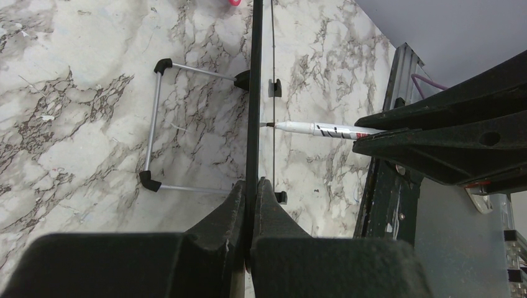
side-to-side offset of the white marker near [320, 130] from fingertips
Answer in mm. right 47
how far forward must the claw go to be level with the white marker near [320, 130]
Answer in mm. Just the number. 56
